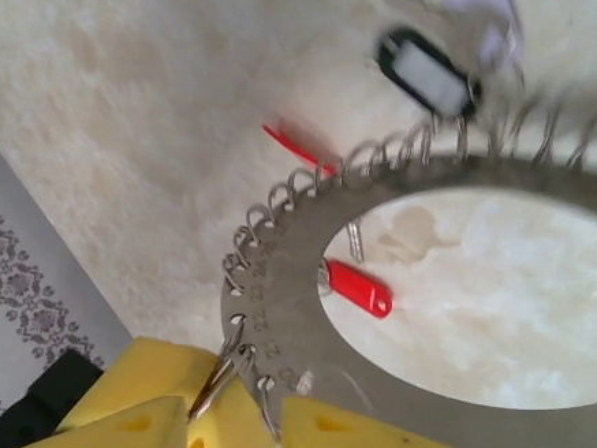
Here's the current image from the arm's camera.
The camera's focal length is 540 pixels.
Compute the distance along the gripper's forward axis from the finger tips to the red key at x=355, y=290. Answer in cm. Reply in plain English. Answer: Along where the gripper points, the separation between its tips and the red key at x=355, y=290 is 19.0 centimetres.
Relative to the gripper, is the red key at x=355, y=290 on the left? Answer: No
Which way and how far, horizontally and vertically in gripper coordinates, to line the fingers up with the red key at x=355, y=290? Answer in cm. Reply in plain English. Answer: Aligning the claw with the red key at x=355, y=290 in the gripper frame takes 7.1 centimetres right and 9.8 centimetres down.
